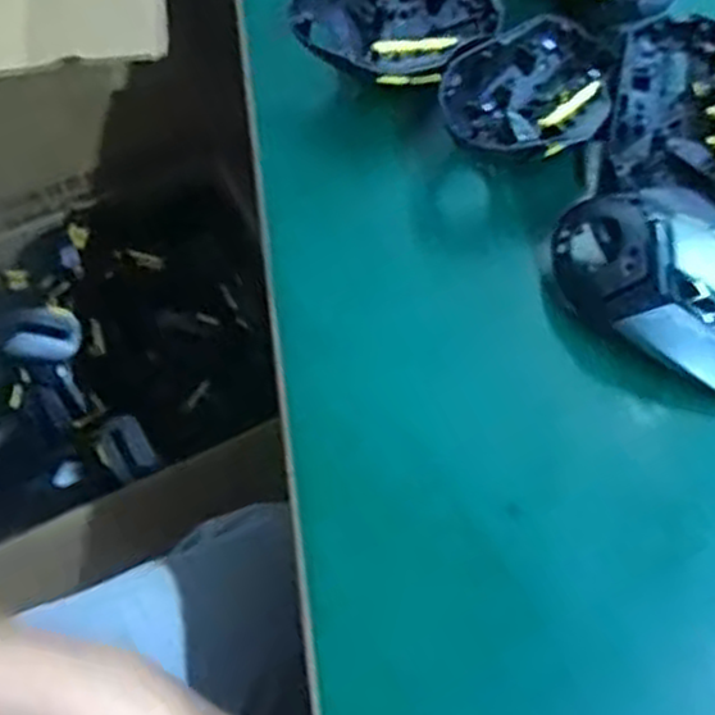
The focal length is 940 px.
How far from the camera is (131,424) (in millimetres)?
1047

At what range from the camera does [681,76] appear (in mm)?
478

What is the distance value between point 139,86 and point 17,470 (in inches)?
18.04

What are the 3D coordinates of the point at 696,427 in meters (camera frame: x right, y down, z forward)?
(0.157, 0.032, 0.428)

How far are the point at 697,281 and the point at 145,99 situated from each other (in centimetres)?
84.2

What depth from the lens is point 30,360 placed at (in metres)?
1.039

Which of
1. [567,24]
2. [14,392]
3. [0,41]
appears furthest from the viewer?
[14,392]

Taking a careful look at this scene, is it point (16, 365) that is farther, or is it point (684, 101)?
point (16, 365)

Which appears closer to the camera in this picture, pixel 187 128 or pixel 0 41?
pixel 0 41

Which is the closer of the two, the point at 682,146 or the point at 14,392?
the point at 682,146

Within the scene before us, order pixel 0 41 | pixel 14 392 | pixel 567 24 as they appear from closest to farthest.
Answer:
pixel 567 24
pixel 0 41
pixel 14 392

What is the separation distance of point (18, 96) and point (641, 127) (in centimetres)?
67.8

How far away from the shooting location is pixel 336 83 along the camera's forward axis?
0.514 meters

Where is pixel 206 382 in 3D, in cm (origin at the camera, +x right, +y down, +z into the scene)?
(-16.9, 2.8, 106.5)

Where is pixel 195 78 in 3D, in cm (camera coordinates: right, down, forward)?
(-18.6, -32.1, 109.1)

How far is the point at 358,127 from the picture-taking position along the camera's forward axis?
0.507m

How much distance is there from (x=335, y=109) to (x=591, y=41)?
14.1 cm

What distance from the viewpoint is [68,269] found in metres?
1.067

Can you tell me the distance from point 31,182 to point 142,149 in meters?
0.142

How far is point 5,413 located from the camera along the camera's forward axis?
3.215ft

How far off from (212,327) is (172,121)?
0.834 feet

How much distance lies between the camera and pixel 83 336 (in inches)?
40.71

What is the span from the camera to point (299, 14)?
479 mm
